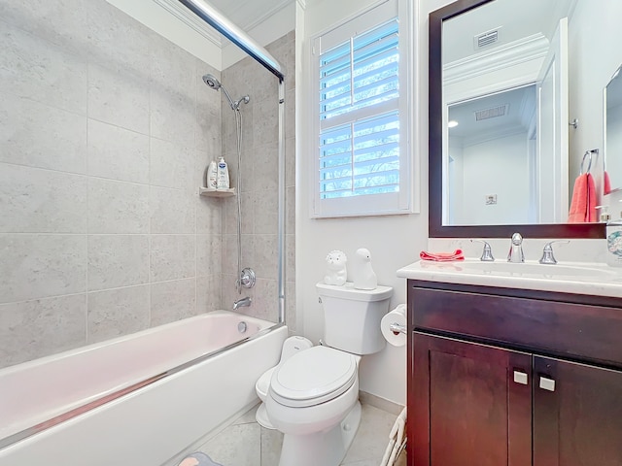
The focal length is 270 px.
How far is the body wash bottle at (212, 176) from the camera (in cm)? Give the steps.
Edge pixels: (212, 160), (212, 189)
True span: about 21.5 cm
Apparent span = 189 - 160 = 29 px
Distance from the camera = focal length * true span / apparent span = 270 * 21.5 / 29 = 200.2 cm
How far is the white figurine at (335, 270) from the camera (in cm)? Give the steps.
Edge pixels: (338, 250), (335, 285)
True span: about 19.9 cm
Apparent span = sqrt((338 - 335)^2 + (285 - 250)^2) = 35 px
Distance from the camera = focal length * true span / apparent span = 270 * 19.9 / 35 = 153.5 cm
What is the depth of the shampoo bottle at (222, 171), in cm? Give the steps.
Edge pixels: (223, 157), (222, 189)
True span: about 24.2 cm
Apparent span = sqrt((223 - 222)^2 + (189 - 157)^2) = 32 px
Distance from the camera = focal length * true span / apparent span = 270 * 24.2 / 32 = 204.2 cm
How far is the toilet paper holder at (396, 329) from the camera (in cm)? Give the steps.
Edge pixels: (389, 326), (406, 333)
True span: about 8.2 cm
Apparent span = sqrt((406 - 389)^2 + (333 - 326)^2) = 18 px
Distance from the camera = focal length * true span / apparent span = 270 * 8.2 / 18 = 123.0 cm
